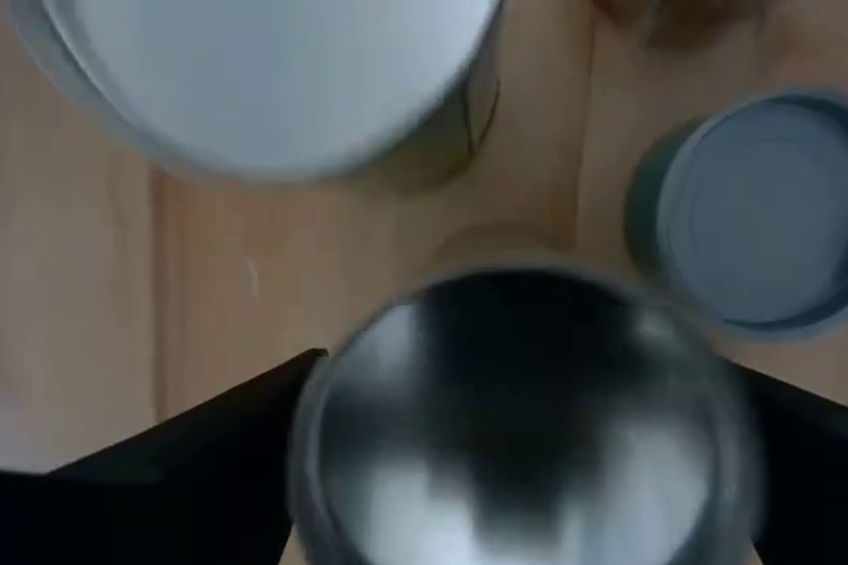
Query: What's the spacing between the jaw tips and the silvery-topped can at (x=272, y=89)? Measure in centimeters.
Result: Around 7.2 cm.
